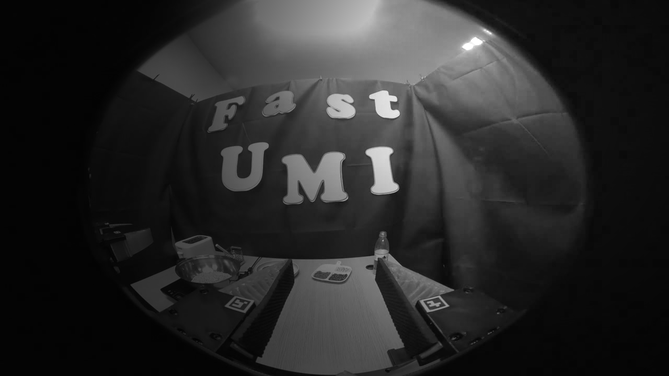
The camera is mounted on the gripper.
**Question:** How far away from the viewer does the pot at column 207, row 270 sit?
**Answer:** around 451 millimetres

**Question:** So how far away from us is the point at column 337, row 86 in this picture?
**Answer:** around 989 millimetres

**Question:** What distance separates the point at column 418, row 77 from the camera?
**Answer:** around 1107 millimetres

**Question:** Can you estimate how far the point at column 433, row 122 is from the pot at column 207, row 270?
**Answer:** around 1457 millimetres

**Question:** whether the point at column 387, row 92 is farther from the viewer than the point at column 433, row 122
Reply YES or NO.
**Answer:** YES

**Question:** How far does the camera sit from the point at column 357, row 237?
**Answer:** around 896 millimetres

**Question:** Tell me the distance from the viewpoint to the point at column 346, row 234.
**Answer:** around 895 millimetres

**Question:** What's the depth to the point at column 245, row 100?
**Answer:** around 948 millimetres

